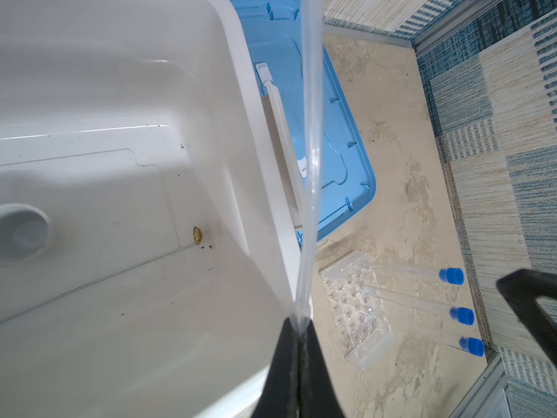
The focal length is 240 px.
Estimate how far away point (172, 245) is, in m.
0.271
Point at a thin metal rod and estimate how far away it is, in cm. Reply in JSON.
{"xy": [79, 288], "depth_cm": 22.8}
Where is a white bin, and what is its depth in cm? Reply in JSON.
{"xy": [229, 94], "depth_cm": 16.6}
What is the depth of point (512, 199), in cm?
51.3
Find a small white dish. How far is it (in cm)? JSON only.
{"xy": [11, 233], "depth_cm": 20.8}
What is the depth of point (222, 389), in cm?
13.4
